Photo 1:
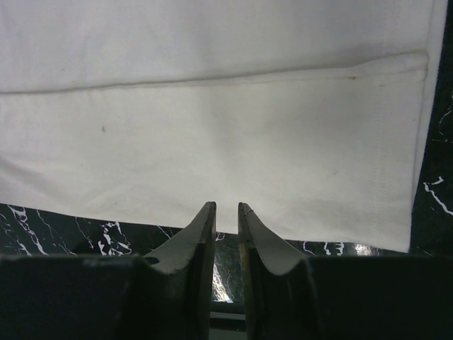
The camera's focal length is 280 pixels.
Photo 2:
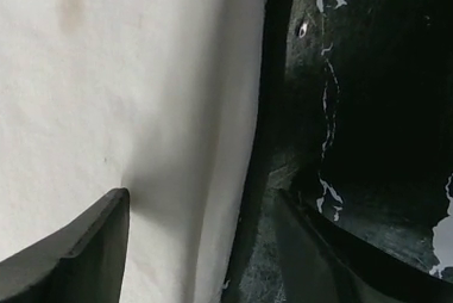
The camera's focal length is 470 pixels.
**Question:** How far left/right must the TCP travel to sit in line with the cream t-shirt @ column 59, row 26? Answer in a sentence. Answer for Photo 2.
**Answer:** Lining my fingers up with the cream t-shirt @ column 59, row 26 takes a sideways move of 1.7 inches left.

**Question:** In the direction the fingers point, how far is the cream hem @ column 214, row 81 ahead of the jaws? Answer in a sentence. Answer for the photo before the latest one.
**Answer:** Along where the gripper points, the separation between its tips and the cream hem @ column 214, row 81 is 3.3 inches.

